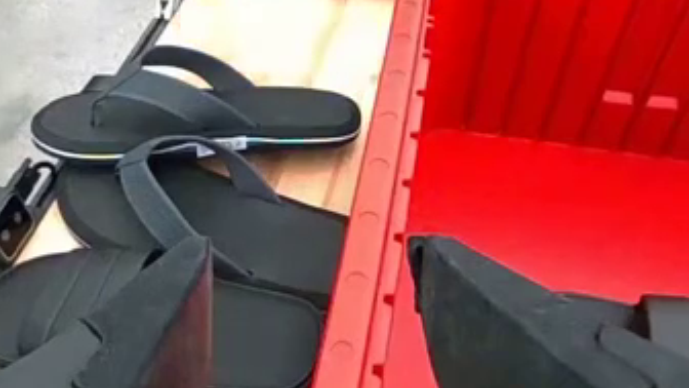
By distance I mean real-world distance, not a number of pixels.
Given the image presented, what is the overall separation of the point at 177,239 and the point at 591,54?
1.138 ft

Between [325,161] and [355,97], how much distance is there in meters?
0.09

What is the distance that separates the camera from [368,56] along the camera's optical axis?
0.69 m

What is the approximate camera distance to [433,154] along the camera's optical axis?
1.964 feet

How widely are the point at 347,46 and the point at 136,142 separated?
0.838 feet

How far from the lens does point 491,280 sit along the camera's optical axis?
9.1 centimetres

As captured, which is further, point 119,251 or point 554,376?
point 119,251

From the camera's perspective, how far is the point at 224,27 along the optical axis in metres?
0.71

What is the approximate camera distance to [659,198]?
57.5cm

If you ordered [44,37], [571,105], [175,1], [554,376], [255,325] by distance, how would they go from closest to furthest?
[554,376] < [255,325] < [571,105] < [175,1] < [44,37]

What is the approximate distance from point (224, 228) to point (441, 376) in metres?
0.44

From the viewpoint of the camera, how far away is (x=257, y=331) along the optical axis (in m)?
0.47

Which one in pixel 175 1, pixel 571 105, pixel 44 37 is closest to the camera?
pixel 571 105

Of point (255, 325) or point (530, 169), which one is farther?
point (530, 169)

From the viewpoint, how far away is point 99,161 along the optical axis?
545mm

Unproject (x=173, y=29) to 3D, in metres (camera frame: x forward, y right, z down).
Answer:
(0.710, -0.191, -0.182)

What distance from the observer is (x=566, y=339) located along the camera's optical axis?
75 mm

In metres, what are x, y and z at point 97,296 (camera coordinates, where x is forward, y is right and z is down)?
(0.441, -0.170, 0.071)

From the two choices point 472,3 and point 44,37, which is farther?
point 44,37

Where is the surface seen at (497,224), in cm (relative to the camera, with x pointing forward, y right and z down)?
(55.4, 11.8, 2.3)

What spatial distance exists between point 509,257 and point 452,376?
1.486 ft

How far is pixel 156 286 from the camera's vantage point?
0.08 m

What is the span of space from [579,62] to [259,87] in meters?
0.27
